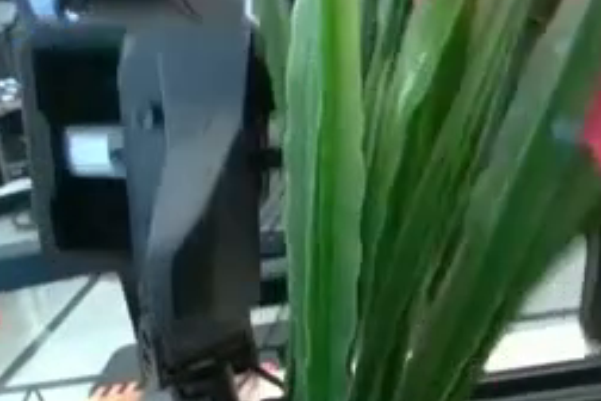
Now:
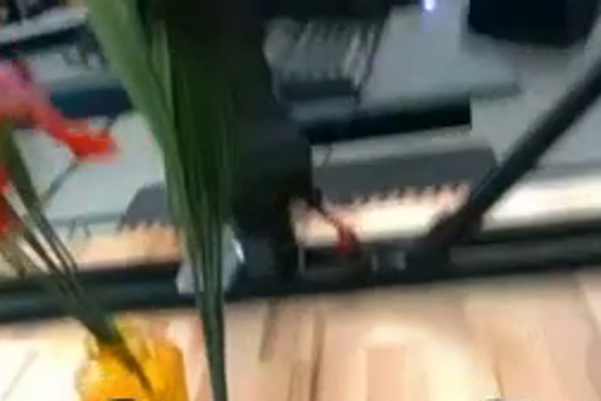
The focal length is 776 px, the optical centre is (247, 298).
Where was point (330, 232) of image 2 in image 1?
[276, 394]
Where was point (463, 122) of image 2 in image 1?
hidden
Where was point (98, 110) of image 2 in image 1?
[45, 275]
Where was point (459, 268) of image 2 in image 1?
out of view
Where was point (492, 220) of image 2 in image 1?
hidden
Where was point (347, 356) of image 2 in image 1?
out of view
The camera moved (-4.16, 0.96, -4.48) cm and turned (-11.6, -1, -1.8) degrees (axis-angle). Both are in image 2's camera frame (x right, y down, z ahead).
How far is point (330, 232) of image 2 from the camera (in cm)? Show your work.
Same point in image 1: (276, 394)
Lens distortion: small
Without the rotation = (276, 394) rotated by (11.6, 1, 1.8) degrees = (289, 237)
Parallax in x = 289 − 330 = -41 px
Pixels from centre = 289 − 247 = 42 px
Depth = (focal length × move right − pixels from centre × move ahead) ÷ parallax = (776 × (-4.16) − 42 × (-4.48)) ÷ (-41) = (-3228.16 − (-188.16)) ÷ (-41) = -3040 ÷ (-41) = 74.1 cm
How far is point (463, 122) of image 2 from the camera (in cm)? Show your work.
Same point in image 1: hidden, so can't triangulate
Estimated depth ≈ 97.6 cm
